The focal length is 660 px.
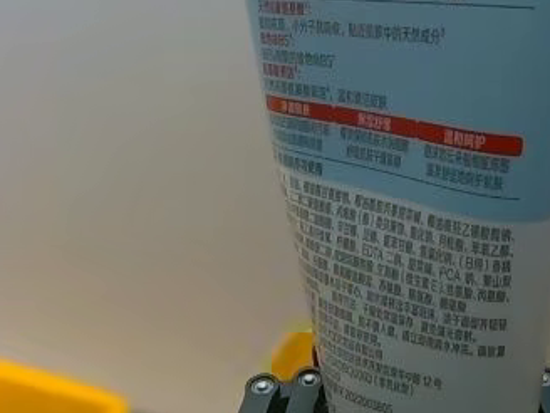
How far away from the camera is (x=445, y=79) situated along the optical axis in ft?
0.306

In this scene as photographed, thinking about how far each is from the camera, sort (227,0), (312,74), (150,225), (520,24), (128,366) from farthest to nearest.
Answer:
(128,366), (150,225), (227,0), (312,74), (520,24)

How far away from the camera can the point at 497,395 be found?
114 mm

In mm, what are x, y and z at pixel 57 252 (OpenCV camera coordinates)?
(-149, 32, 490)

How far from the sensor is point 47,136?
466mm

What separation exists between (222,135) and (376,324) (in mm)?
322

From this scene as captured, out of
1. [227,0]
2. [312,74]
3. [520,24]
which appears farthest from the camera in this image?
[227,0]

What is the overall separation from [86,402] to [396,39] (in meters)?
0.353

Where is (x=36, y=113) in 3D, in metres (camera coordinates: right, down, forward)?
(-0.156, -0.062, 0.464)

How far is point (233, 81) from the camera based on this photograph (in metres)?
0.417

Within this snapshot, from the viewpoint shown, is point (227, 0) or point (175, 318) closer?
point (227, 0)

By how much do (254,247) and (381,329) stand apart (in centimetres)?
32.7

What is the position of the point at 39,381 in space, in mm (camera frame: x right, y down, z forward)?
(-135, 102, 409)

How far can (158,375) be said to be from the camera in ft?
1.618

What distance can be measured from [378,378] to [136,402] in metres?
0.416

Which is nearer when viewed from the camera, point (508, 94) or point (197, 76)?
point (508, 94)

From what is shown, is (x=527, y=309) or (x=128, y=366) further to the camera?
(x=128, y=366)

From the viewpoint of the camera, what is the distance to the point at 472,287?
0.105 m

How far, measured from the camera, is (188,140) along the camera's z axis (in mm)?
436

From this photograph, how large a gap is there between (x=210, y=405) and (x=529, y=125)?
1.419 feet

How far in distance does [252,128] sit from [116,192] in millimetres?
107

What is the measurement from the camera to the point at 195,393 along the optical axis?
48.8cm

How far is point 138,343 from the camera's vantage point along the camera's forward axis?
490 mm
